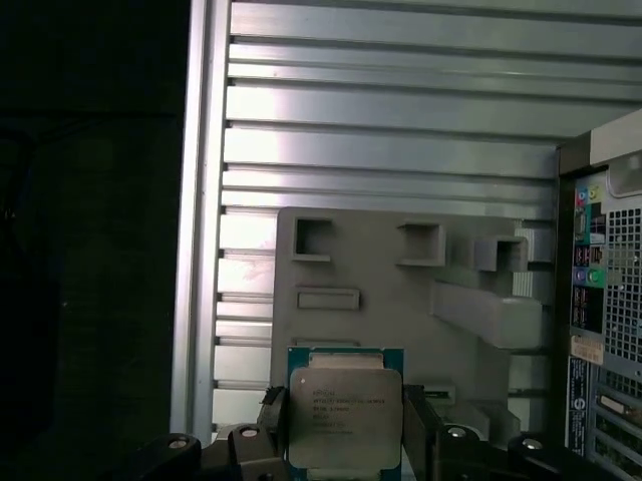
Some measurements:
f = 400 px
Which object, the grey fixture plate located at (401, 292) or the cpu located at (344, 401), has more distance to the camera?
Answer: It would be the grey fixture plate.
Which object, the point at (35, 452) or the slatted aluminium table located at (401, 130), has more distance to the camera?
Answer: It would be the point at (35, 452).
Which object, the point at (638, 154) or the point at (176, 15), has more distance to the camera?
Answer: It would be the point at (176, 15).
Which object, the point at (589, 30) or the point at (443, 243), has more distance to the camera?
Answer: It would be the point at (589, 30).
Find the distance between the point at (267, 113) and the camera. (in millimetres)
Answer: The depth is 366 mm.
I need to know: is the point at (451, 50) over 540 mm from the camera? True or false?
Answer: false
